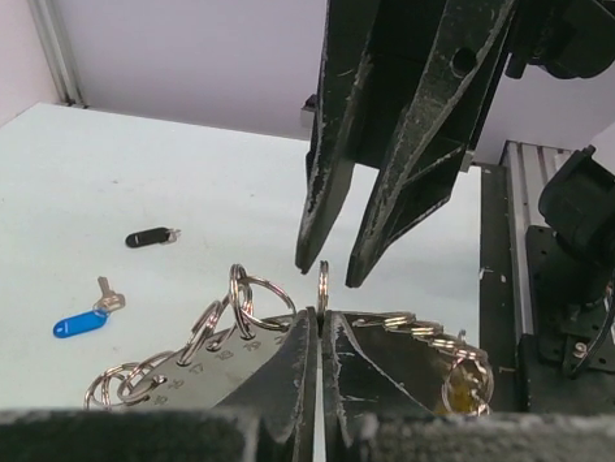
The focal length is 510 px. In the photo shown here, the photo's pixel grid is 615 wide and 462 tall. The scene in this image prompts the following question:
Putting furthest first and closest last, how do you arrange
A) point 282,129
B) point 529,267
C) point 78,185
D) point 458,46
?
point 282,129 → point 78,185 → point 529,267 → point 458,46

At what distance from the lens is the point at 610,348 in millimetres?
446

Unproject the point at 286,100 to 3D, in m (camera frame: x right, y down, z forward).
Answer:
(-0.032, -0.201, 0.802)

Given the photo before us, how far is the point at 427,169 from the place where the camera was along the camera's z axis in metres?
0.18

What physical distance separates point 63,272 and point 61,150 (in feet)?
0.85

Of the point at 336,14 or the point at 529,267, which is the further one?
the point at 529,267

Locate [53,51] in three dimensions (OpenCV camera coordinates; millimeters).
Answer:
(-404, -285, 836)

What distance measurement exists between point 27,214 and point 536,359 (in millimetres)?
574

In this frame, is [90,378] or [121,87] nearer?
[90,378]

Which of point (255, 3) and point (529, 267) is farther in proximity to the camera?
point (255, 3)

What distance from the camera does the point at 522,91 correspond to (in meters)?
0.71

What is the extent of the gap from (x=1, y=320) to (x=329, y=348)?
0.47 m

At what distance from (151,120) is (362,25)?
2.223 feet

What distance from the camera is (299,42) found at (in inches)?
29.22

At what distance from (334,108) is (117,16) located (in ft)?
2.44

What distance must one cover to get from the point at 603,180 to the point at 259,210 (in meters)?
0.37

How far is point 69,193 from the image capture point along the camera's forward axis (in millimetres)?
640

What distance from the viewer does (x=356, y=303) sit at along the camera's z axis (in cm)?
50.2

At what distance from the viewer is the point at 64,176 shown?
668mm

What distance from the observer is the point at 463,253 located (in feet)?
1.86

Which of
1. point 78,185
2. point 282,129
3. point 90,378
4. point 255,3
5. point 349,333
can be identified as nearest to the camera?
point 349,333

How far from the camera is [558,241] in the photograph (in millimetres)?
471

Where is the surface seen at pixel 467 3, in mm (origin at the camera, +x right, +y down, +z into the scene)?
(49, -69, 157)
